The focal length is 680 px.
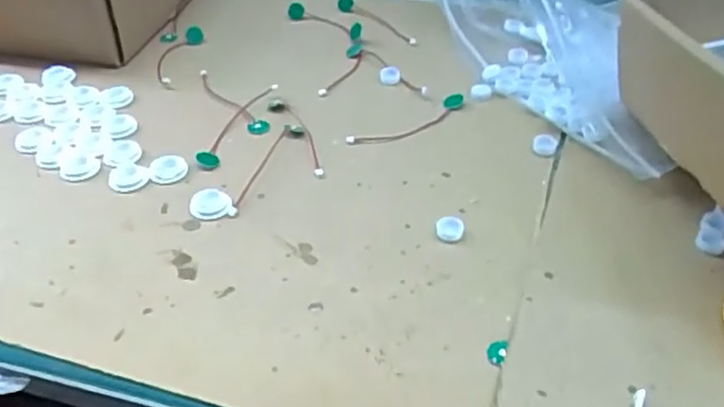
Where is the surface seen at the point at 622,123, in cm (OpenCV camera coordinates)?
(16.1, -4.9, 42.2)

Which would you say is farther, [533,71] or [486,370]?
[533,71]

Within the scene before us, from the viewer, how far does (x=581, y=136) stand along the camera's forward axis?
0.422m

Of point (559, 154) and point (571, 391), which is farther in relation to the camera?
point (559, 154)

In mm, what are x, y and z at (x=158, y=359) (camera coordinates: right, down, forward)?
(-93, 71, 312)

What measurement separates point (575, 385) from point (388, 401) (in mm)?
80

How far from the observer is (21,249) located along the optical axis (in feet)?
1.218

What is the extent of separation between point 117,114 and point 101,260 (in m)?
0.139

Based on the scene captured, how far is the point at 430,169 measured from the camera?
1.344ft

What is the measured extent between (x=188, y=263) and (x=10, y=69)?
269 mm

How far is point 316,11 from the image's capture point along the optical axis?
0.585 meters

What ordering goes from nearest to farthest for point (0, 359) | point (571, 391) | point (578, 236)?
point (571, 391) → point (0, 359) → point (578, 236)

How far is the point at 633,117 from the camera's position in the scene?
0.428 meters

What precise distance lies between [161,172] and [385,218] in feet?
0.460

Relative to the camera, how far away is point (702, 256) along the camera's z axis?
1.150ft

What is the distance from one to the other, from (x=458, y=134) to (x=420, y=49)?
0.119 meters

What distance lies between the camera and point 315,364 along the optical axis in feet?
1.013

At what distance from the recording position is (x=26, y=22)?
1.650ft

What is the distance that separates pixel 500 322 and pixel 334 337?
0.078m

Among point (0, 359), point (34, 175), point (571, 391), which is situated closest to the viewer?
point (571, 391)

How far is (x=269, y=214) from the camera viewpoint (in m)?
0.391

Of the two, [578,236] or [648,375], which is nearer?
[648,375]

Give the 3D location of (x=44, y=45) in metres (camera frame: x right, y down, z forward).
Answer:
(-0.242, -0.120, 0.521)
